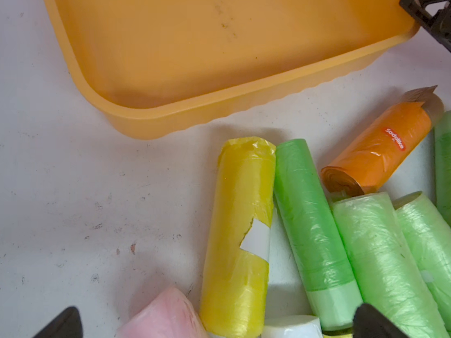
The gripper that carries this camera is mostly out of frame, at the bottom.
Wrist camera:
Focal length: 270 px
With respect to the gripper, is the yellow roll near column 238, row 236 located on the left or on the right?
right
Tell me how much farther the gripper must advance to line up with the yellow roll near column 238, row 236. In cm, please. Number only.
10
